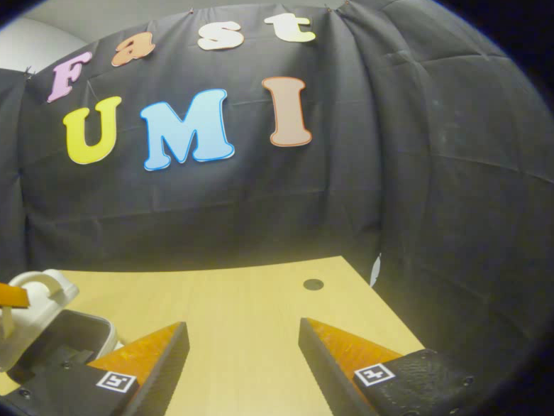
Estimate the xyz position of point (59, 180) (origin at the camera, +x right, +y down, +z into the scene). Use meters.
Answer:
(-0.907, -0.186, 0.673)

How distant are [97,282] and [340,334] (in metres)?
0.77

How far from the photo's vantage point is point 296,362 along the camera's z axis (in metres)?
0.32

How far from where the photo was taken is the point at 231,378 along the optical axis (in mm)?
279

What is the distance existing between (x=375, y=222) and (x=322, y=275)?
40.0 cm

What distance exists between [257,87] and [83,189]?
2.670 feet

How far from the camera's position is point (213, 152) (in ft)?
2.53

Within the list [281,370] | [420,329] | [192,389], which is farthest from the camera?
[420,329]

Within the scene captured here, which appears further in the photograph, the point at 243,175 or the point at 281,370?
the point at 243,175

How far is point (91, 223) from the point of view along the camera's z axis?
723 millimetres

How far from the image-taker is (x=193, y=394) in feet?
0.76

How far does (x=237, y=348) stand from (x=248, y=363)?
49 millimetres

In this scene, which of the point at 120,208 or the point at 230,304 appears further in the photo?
the point at 120,208

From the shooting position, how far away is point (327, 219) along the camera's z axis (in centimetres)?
86.7

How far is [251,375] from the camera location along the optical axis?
289mm

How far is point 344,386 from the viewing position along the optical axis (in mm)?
63

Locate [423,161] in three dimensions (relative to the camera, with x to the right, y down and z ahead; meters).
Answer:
(0.504, -0.196, 0.671)

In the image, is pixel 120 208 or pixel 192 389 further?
pixel 120 208

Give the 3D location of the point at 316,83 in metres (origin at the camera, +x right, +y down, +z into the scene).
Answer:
(0.179, -0.559, 0.800)

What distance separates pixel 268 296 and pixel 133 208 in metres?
0.60

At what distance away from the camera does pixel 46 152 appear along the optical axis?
0.64 metres

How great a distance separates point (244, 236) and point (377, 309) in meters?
0.53

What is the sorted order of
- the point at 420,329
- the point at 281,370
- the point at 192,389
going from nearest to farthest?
the point at 192,389 → the point at 281,370 → the point at 420,329
